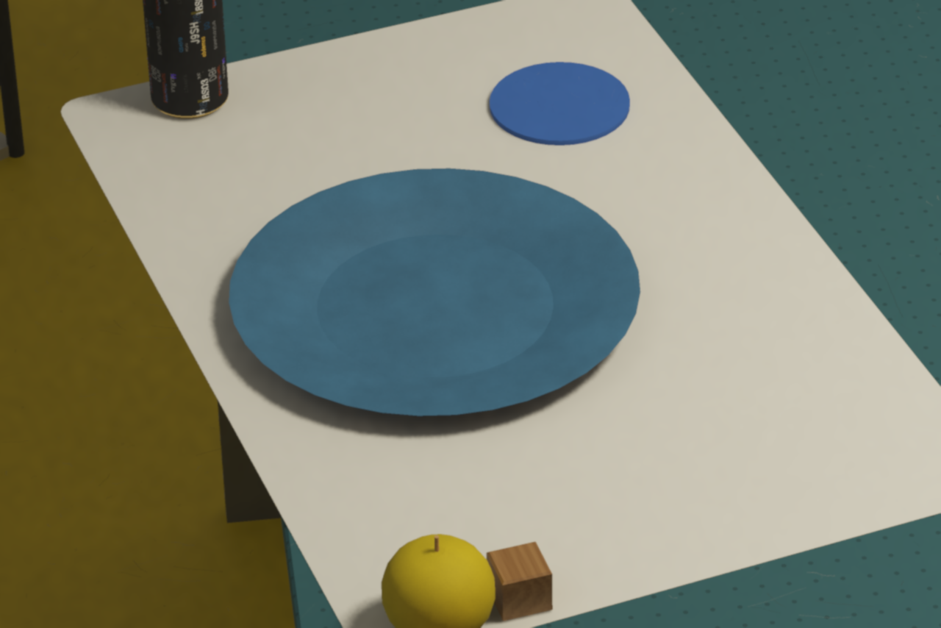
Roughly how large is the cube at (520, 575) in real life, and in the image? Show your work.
Real span ≈ 3.9 cm
Endpoints: (514, 546), (529, 614)
Span in the image = √((529 − 514)² + (614 − 546)²) = 70 px
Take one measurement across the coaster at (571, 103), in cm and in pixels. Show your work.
Real span ≈ 9.5 cm
Endpoints: (489, 103), (629, 103)
Span in the image = 629 − 489 = 140 px
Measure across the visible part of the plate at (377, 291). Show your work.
Real span ≈ 25.8 cm
Endpoints: (229, 291), (639, 291)
Span in the image = 639 − 229 = 410 px
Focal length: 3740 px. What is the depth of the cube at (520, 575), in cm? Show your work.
Depth = focal length × real span ÷ span in the image = 3740 × 3.9 ÷ 70 = 208.4 cm
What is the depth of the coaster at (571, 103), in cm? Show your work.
Depth = focal length × real span ÷ span in the image = 3740 × 9.5 ÷ 140 = 253.8 cm
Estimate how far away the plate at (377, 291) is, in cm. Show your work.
Depth = focal length × real span ÷ span in the image = 3740 × 25.8 ÷ 410 = 235.3 cm
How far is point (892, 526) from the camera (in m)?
2.187
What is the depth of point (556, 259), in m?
2.388
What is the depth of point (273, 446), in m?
2.256
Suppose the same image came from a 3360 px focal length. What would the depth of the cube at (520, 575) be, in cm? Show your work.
Depth = focal length × real span ÷ span in the image = 3360 × 3.9 ÷ 70 = 187.2 cm
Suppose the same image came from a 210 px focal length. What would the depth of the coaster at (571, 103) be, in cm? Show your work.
Depth = focal length × real span ÷ span in the image = 210 × 9.5 ÷ 140 = 14.2 cm
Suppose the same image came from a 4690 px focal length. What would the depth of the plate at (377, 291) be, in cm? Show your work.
Depth = focal length × real span ÷ span in the image = 4690 × 25.8 ÷ 410 = 295.1 cm
